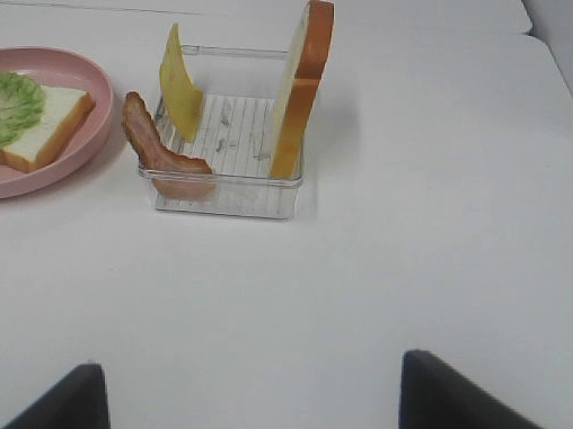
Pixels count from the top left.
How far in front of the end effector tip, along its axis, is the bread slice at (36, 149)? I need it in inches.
15.4
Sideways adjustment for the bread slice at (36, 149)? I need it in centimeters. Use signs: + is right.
-17.3
